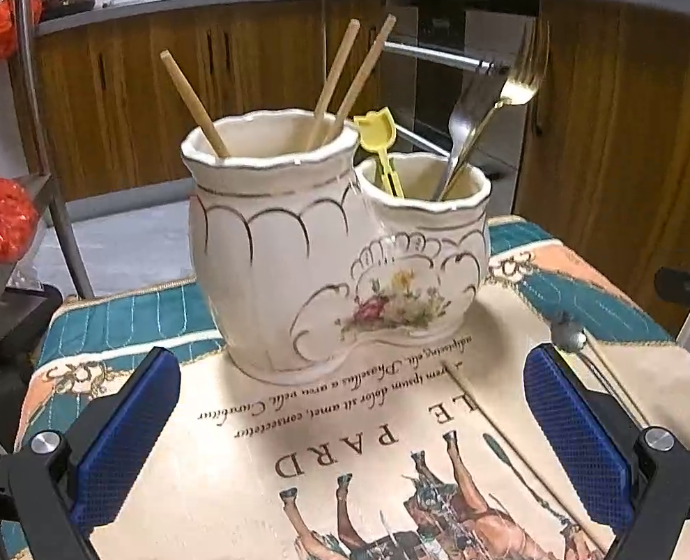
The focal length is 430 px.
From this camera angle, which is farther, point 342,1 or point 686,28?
point 342,1

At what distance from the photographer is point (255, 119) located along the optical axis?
0.216 metres

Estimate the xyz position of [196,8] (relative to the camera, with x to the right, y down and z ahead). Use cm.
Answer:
(-51.7, -91.8, 119.3)

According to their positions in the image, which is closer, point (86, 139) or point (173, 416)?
point (173, 416)

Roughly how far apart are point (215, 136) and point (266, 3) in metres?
1.463

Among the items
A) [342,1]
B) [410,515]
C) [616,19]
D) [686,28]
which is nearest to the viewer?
[410,515]

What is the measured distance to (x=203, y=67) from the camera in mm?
1327

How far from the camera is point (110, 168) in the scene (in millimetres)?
1389

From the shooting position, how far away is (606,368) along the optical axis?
0.771 feet

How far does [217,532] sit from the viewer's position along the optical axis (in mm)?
161

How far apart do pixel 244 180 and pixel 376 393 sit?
0.136 metres

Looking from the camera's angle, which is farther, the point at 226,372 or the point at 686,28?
the point at 686,28

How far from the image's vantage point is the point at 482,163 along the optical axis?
818 millimetres

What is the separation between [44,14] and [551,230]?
1702mm

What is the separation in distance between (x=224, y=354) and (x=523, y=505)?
188 millimetres

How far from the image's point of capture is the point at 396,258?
21.7 cm

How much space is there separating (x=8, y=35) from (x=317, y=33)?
1.098m

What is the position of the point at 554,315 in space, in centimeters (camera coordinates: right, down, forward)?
(15.0, 2.8, 28.2)

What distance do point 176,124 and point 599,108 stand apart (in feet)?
4.490

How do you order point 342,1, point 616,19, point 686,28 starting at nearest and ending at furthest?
point 686,28 < point 616,19 < point 342,1

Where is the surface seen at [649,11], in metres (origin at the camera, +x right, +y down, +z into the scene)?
(0.400, -0.335, 0.369)

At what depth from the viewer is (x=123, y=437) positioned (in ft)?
0.264

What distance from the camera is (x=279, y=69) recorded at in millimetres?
1435
